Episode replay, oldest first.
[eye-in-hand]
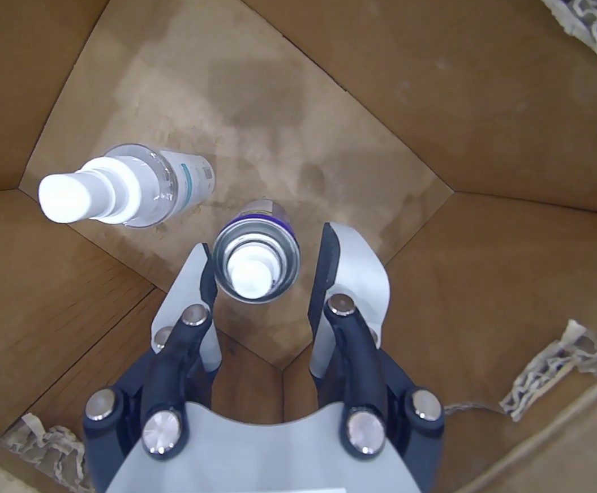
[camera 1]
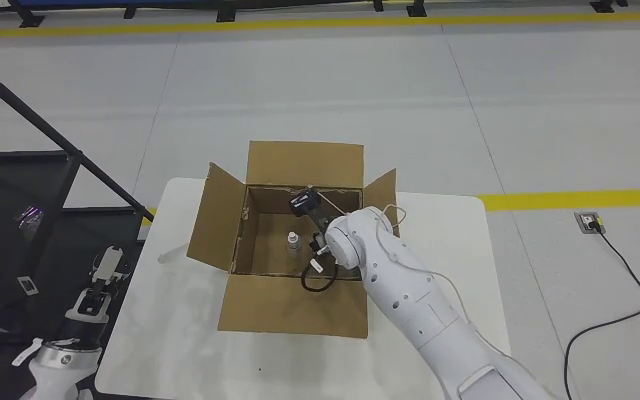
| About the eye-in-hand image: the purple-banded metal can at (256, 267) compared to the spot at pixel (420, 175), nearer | purple-banded metal can at (256, 267) |
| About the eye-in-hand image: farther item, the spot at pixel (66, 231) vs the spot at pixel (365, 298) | spot at pixel (66, 231) |
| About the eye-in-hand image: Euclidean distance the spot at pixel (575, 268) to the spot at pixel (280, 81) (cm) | 19.7 |
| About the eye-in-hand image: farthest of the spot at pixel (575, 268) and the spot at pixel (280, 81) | spot at pixel (280, 81) |
